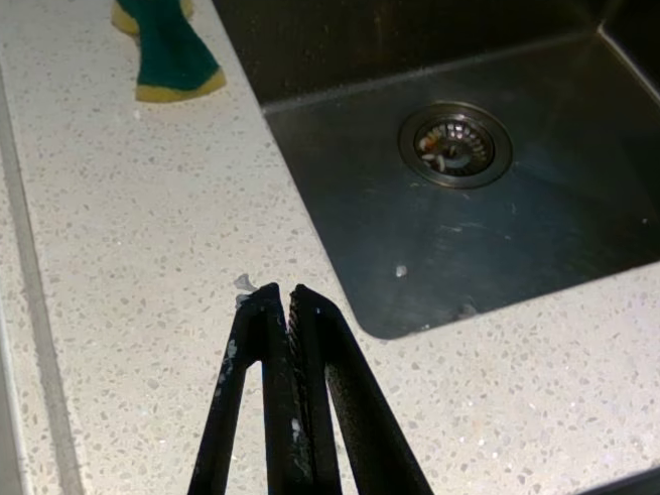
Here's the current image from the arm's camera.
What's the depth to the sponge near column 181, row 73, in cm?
About 40.1 centimetres.

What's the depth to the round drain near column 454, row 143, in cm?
About 68.3 centimetres.

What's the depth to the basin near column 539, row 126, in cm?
About 69.0 centimetres.

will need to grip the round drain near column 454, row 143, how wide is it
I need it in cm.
11.4 centimetres, roughly.

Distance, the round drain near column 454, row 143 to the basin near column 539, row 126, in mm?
Somewhere around 95 millimetres.

